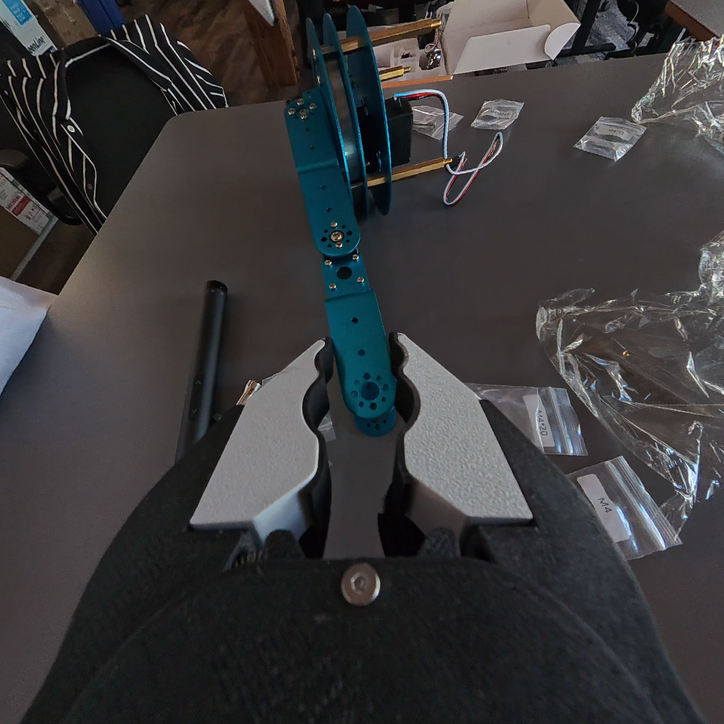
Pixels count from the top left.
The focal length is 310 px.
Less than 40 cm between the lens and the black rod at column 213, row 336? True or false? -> true
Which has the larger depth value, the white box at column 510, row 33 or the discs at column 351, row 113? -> the white box
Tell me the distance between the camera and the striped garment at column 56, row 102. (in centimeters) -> 85.8 cm
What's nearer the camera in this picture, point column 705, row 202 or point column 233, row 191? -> point column 705, row 202
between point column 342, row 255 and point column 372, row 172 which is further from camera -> point column 372, row 172
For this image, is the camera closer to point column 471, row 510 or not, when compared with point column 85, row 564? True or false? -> true
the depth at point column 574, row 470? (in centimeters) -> 16.1 cm
